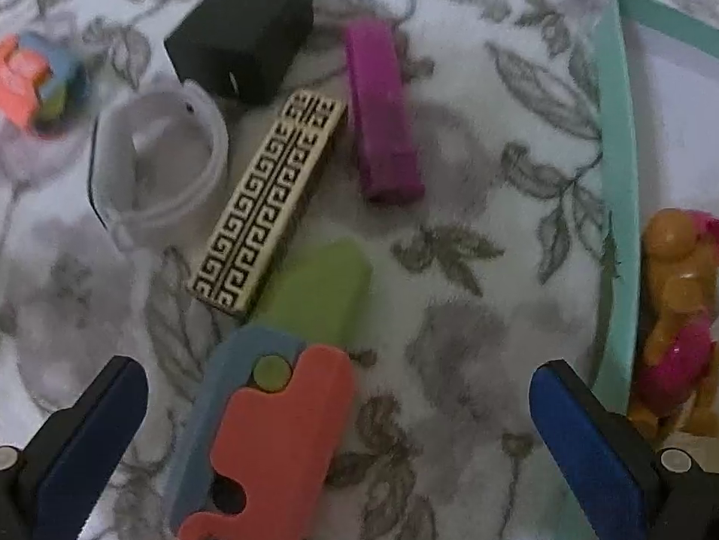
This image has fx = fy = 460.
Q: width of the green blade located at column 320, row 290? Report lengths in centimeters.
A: About 3 centimeters
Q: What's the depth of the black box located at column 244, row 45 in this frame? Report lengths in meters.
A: About 0.15 meters
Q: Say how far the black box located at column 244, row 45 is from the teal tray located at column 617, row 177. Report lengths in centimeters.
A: About 13 centimeters
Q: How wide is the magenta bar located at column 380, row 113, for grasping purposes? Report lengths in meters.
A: About 0.02 meters
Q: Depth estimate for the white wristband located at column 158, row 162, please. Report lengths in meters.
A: About 0.16 meters
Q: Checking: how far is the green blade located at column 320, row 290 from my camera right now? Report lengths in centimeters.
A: About 13 centimeters
